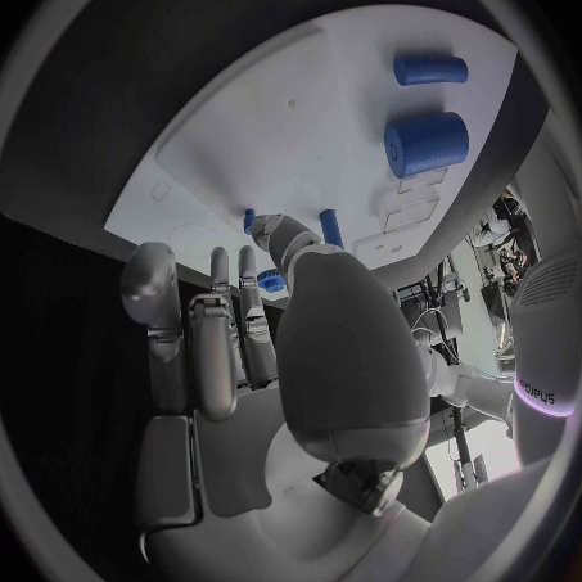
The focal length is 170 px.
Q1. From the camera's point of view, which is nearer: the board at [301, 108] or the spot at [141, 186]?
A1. Closer: the board at [301, 108]

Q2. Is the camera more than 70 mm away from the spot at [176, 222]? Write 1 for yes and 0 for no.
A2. 1

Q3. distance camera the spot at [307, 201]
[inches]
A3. About 5.4 in.

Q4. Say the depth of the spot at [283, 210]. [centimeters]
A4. Somewhere near 14.2 cm.

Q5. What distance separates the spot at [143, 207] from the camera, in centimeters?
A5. Roughly 11.0 cm from the viewpoint.

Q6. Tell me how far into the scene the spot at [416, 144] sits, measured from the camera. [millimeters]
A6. Roughly 78 mm.

